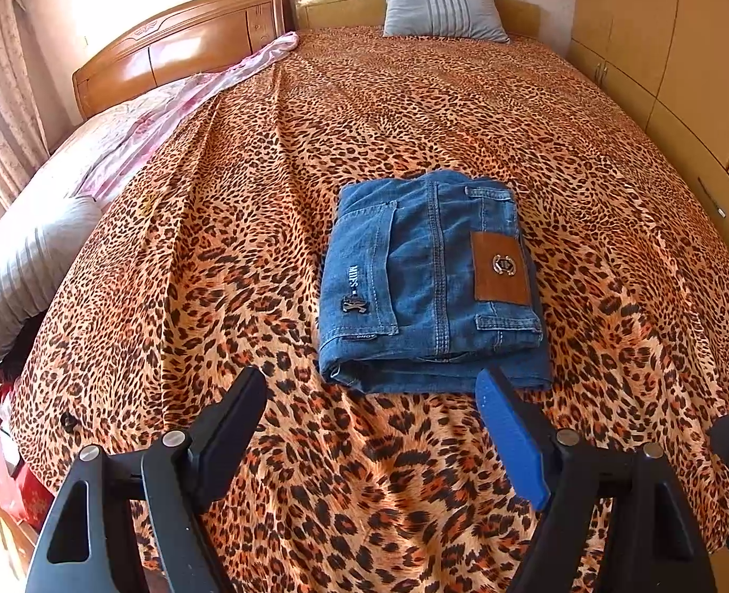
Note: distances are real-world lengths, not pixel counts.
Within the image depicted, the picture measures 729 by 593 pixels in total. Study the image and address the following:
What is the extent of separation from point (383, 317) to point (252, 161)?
38.6 cm

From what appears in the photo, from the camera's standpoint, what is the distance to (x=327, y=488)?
223mm

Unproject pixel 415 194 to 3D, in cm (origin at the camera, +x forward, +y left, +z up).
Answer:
(32.7, -5.2, 10.6)

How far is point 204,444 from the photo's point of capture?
3.06 inches

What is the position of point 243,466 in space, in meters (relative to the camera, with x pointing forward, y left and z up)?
(0.235, 0.102, -0.142)

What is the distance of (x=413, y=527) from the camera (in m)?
0.197

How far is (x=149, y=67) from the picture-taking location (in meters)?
1.342

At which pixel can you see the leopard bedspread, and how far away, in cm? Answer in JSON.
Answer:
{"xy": [440, 114], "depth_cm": 52.7}

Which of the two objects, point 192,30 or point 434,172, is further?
point 192,30

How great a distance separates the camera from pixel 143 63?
1315 mm

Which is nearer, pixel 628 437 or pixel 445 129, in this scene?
pixel 628 437

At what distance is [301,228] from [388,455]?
26.3 cm

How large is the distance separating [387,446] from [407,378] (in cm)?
5.7

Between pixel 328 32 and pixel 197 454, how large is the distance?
165.7 cm

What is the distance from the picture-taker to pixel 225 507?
0.214 metres

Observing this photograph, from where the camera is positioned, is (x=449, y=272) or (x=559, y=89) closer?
(x=449, y=272)

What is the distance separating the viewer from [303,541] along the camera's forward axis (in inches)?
7.78

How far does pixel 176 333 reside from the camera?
305mm
